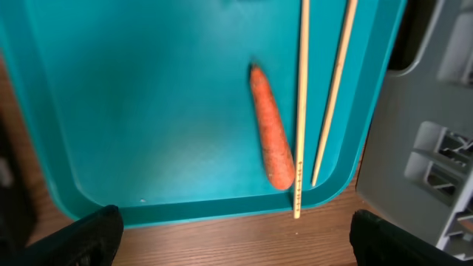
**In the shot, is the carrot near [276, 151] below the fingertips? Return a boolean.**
false

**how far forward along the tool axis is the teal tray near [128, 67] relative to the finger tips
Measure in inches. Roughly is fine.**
5

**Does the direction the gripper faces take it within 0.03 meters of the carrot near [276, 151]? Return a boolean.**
false

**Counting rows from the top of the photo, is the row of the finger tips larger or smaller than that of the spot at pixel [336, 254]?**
smaller

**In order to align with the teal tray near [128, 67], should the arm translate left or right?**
left

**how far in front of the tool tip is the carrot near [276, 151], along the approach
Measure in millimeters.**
124

